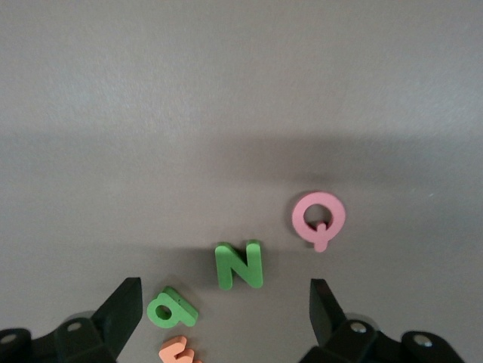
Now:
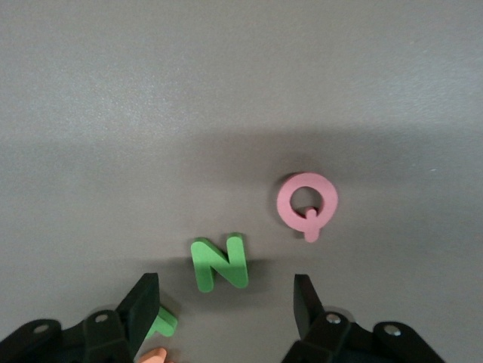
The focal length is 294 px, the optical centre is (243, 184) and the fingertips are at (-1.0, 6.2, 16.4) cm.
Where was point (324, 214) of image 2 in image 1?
[332, 228]
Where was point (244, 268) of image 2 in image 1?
[260, 270]
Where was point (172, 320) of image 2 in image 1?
[193, 311]
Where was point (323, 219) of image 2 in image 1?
[331, 233]
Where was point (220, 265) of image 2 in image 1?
[240, 267]
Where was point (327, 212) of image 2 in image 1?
[336, 227]
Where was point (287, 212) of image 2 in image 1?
[301, 225]
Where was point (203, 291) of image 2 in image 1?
[223, 289]
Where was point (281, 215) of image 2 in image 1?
[295, 228]
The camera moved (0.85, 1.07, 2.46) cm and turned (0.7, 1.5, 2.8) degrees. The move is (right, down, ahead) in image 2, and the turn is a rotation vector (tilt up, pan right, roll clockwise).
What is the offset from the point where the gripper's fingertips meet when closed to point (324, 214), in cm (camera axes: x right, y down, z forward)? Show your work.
Match in image 1: (332, 228)
Lens distortion: small
Corrected for the turn = (332, 228) rotated by (-0.7, -1.5, -2.8) degrees = (326, 227)
Parallax in y = 227 - 214 = 13 px
Pixels from centre = 227 - 184 = 43 px
Depth = (focal length * move down - pixels from centre * move ahead) / parallax = (294 * 1.07 - 43 * 2.46) / 13 = (314.58 - 105.78) / 13 = 208.8 / 13 = 16.1 cm
Right of the camera = (x - centre x) * depth / focal length = (324 - 243) * 16.1 / 294 = 4.4 cm
Down from the camera = (y - centre y) * depth / focal length = (214 - 184) * 16.1 / 294 = 1.6 cm
From the fingertips = (right, down, depth) - fingertips = (4.4, 1.6, 16.1) - (-1.0, 6.2, 16.4) = (5.4, -4.6, -0.3) cm
Between the fingers? no
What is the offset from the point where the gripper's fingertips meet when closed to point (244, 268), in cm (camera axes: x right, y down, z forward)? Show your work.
Match in image 1: (260, 270)
Lens distortion: small
Corrected for the turn = (260, 270) rotated by (-0.7, -1.5, -2.8) degrees = (257, 273)
Parallax in x = 257 - 244 = 13 px
Pixels from centre = 257 - 243 = 14 px
Depth = (focal length * move right - pixels from centre * move ahead) / parallax = (294 * 0.85 - 14 * 2.46) / 13 = (249.9 - 34.44) / 13 = 215.46 / 13 = 16.6 cm
Right of the camera = (x - centre x) * depth / focal length = (244 - 243) * 16.6 / 294 = 0.1 cm
Down from the camera = (y - centre y) * depth / focal length = (268 - 184) * 16.6 / 294 = 4.7 cm
From the fingertips = (right, down, depth) - fingertips = (0.1, 4.7, 16.6) - (-1.0, 6.2, 16.4) = (1.1, -1.5, 0.2) cm
Between the fingers? maybe
